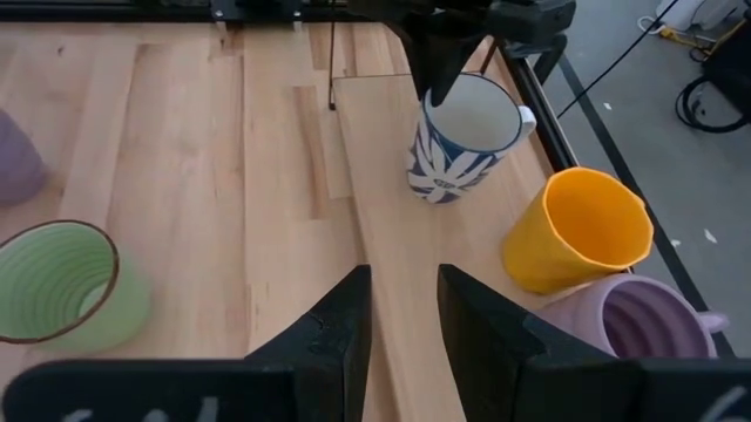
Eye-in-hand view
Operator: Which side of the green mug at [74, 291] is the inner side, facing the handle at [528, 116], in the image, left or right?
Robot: Right.
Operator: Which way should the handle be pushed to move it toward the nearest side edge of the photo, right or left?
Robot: Right.
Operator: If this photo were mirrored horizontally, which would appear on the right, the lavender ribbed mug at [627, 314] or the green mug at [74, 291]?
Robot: The green mug.
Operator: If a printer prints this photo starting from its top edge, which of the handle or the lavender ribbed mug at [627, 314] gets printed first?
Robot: The handle.
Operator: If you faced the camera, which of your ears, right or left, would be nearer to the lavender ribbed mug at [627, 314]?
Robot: Left.
